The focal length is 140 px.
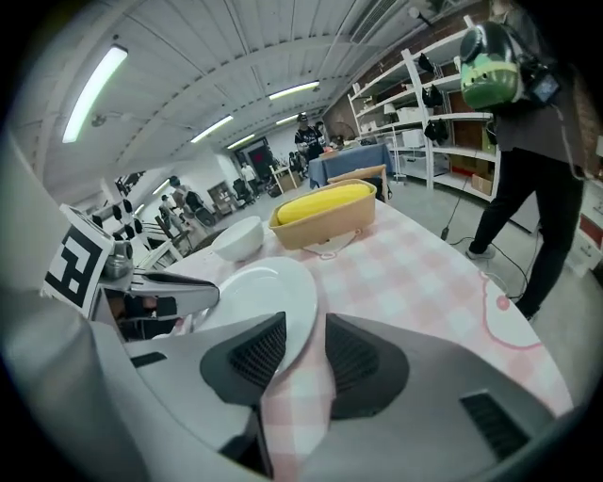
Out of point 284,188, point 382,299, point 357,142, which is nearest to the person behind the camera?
point 382,299

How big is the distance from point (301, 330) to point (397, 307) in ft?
0.264

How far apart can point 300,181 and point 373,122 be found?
2.972 meters

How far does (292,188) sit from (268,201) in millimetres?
973

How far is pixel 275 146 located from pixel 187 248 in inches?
195.40

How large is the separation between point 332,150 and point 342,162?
0.468 ft

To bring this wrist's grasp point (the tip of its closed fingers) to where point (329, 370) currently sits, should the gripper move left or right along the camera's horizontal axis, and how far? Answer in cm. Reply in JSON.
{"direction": "right", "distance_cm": 2.4}

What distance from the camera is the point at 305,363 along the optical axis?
0.089 meters

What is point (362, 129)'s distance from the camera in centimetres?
268.5

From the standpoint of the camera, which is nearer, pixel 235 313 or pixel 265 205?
pixel 235 313

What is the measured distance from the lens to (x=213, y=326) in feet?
0.462

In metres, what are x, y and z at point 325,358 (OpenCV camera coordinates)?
(0.015, 0.085, 0.088)

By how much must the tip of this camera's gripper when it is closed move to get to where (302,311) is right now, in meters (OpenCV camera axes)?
(0.005, 0.007, 0.014)

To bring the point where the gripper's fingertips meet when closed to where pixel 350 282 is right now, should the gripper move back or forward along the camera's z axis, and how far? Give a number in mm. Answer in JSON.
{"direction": "forward", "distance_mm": 28}

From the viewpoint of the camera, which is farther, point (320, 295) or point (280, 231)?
point (280, 231)

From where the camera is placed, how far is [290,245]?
210 mm

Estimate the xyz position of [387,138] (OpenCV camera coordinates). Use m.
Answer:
(1.520, -1.925, 2.045)

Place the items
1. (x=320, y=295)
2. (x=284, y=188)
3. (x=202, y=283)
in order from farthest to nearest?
(x=284, y=188) → (x=202, y=283) → (x=320, y=295)

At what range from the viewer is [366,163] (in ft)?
3.567

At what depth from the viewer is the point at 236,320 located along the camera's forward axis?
0.145 meters

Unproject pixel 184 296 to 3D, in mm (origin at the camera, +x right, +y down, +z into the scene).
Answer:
(-126, 55, 118)

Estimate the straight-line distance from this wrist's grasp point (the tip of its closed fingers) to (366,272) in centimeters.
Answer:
8.0

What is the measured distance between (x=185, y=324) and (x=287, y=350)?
17.1 centimetres

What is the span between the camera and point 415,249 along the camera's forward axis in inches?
5.21

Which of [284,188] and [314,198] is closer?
[314,198]

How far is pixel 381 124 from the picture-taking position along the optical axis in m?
2.084

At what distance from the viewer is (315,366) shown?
8.5cm
